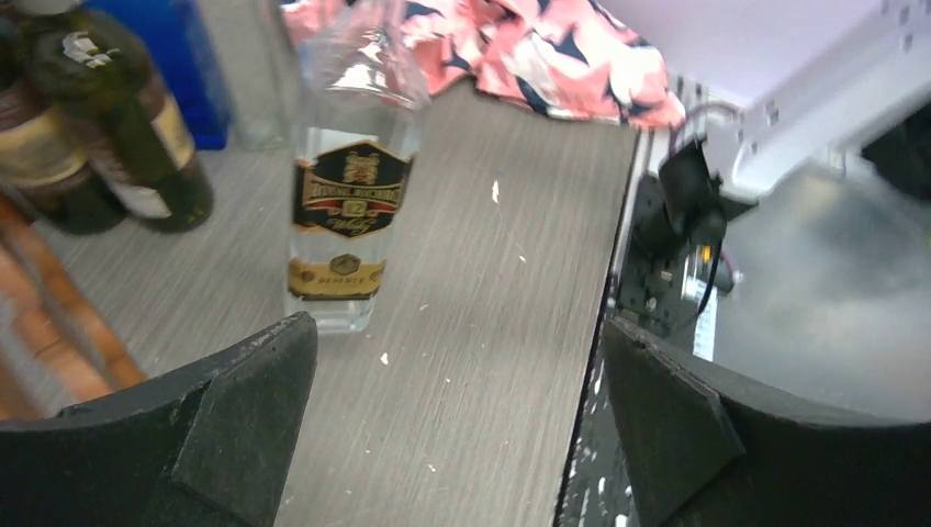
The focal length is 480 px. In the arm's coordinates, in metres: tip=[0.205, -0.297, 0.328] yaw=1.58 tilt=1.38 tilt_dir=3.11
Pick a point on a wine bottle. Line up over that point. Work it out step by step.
Wine bottle: pixel (46, 170)
Spot straight below the gripper: (397, 452)
Gap right in the picture ≈ -0.288 m
Gap up in the picture ≈ 0.184 m
Picture right, in the arm's axes = (cos(yaw), sin(yaw)) = (cos(1.58), sin(1.58)) = (-0.009, 1.000)
Picture up, in the arm's axes = (-sin(yaw), cos(yaw)) = (-1.000, -0.009)
Move = gap right · picture right + gap up · picture up = -0.288 · (-0.009, 1.000) + 0.184 · (-1.000, -0.009) = (-0.181, -0.290) m
Goal = tip + move = (0.205, -0.297) + (-0.181, -0.290) = (0.024, -0.587) m
Distance to move = √((-0.181)² + (-0.290)²) = 0.342 m
Already lined up (within 0.02 m)? 0.342 ≥ 0.02, so no
